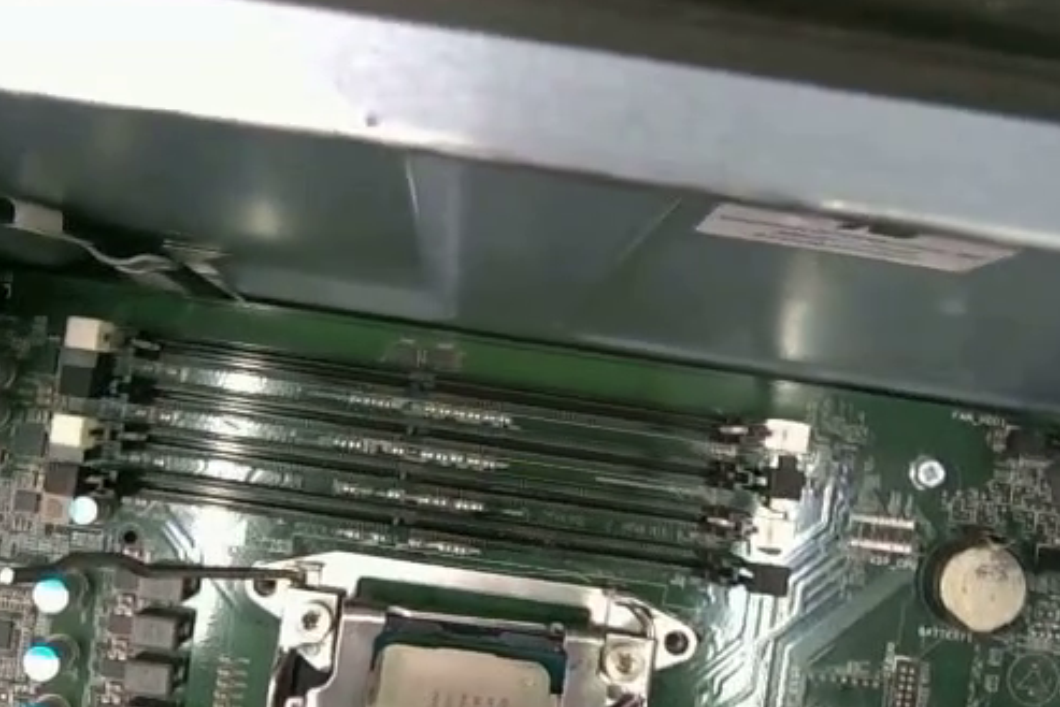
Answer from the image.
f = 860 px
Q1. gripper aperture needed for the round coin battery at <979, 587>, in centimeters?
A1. around 2.3cm

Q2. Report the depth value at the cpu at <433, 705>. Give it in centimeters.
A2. around 18.8cm

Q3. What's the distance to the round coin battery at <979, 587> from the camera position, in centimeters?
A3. around 19.3cm

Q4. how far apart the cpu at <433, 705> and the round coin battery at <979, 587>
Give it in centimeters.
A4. around 12.7cm

